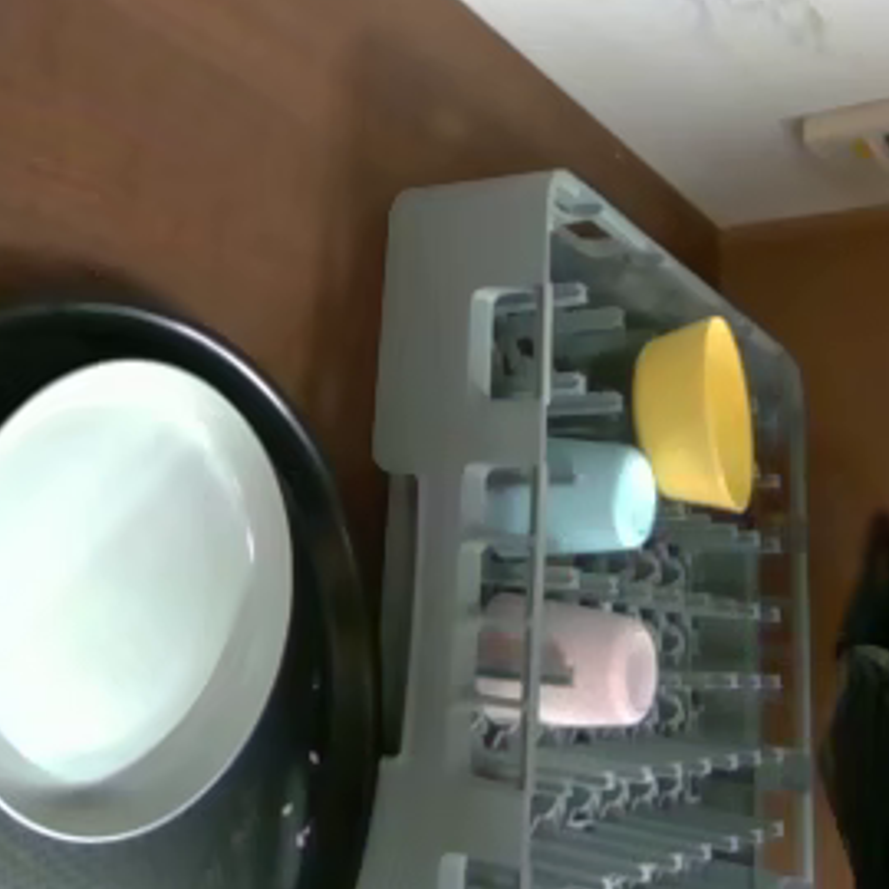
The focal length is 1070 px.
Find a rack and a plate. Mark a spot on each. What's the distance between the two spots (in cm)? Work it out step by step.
Rack: at (633, 824), depth ≈ 68.2 cm
Plate: at (107, 564), depth ≈ 44.5 cm
Offset in the image plane ≈ 36.5 cm
Depth offset = 68.2 − 44.5 = 23.7 cm
Total distance = √(offset in the image plane² + depth offset²) = √(36.5² + 23.7²) = 43.5 cm
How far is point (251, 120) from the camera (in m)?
0.55
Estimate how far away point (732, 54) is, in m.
0.77
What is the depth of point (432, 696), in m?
0.54
